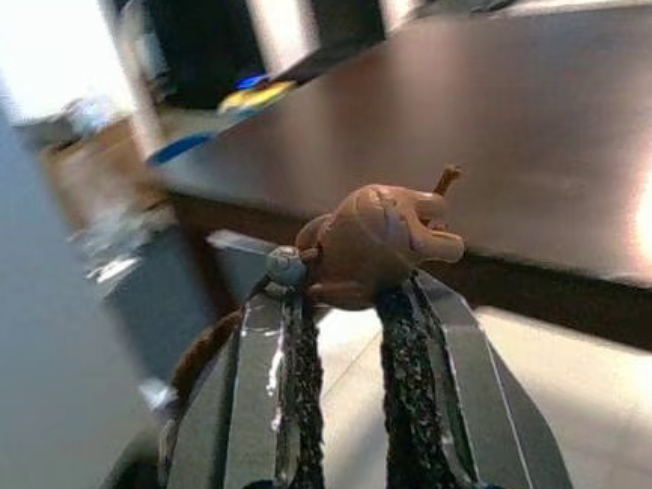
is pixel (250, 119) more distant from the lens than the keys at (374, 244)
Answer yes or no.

yes

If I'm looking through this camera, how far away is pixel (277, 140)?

around 85.3 centimeters

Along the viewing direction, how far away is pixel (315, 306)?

around 10.4 centimeters

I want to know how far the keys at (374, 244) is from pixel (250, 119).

around 90.6 centimeters

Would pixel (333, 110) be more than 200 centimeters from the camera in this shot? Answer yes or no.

no

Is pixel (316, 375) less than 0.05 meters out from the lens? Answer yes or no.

no

